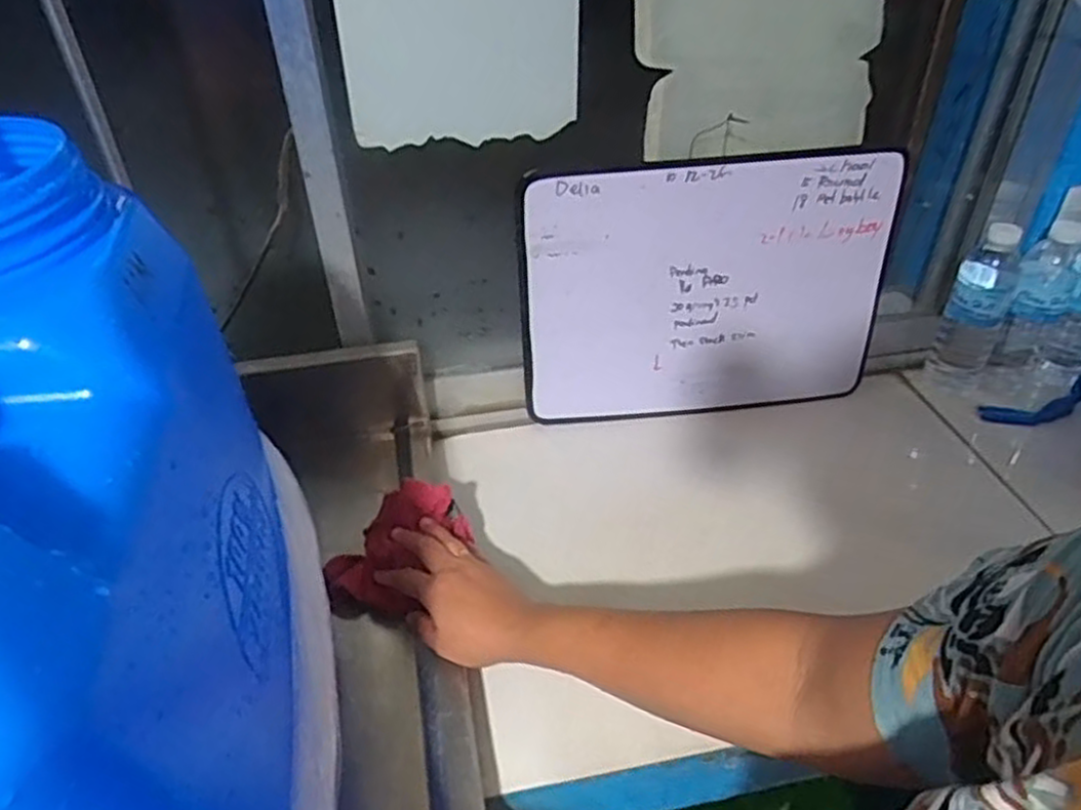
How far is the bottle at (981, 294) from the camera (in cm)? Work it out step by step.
Edge pixels: (1007, 222), (949, 385)
Real size ≈ 19.8 cm
Size in pixels = √((1007 - 949)² + (385 - 222)²) = 173 px
Focal length ≈ 770 px
Distance = focal length · real size / size in pixels = 770 · 19.8 / 173 = 88.1 cm
